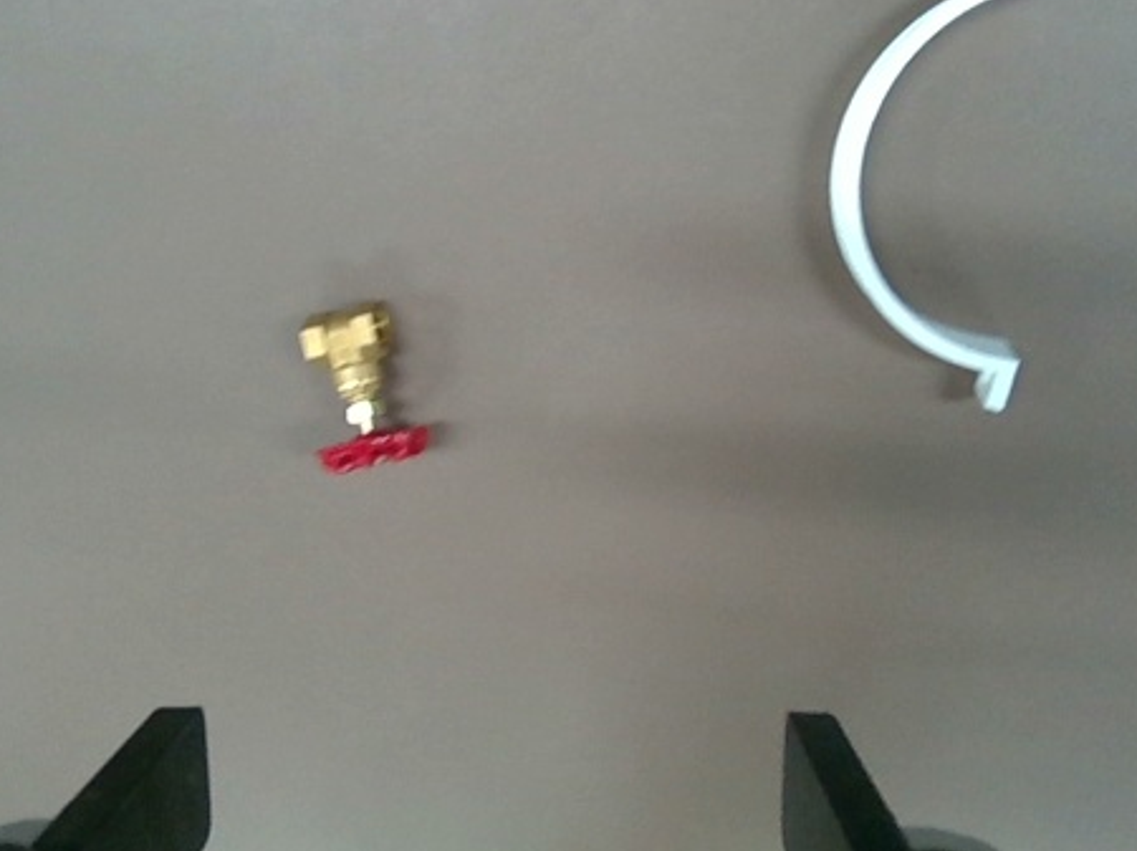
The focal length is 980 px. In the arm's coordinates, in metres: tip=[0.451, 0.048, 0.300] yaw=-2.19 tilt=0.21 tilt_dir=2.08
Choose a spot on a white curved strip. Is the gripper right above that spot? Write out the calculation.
White curved strip: at (989, 357)
Where the gripper would land: (594, 347)
Gap right in the image ≈ 0.170 m
Gap up in the image ≈ 0.002 m
Image right, in the arm's axes = (cos(yaw), sin(yaw)) = (cos(-2.19), sin(-2.19)) = (-0.580, -0.814)
Image up, in the arm's axes = (-sin(yaw), cos(yaw)) = (0.814, -0.580)
Move = gap right * image right + gap up * image up = 0.170 * (-0.580, -0.814) + 0.002 * (0.814, -0.580) = (-0.097, -0.140) m
Target = tip + move = (0.451, 0.048) + (-0.097, -0.140) = (0.354, -0.092) m
Distance to move = sqrt((-0.097)^2 + (-0.140)^2) = 0.170 m
Lined up (within 0.02 m)? 0.170 >= 0.02, so no
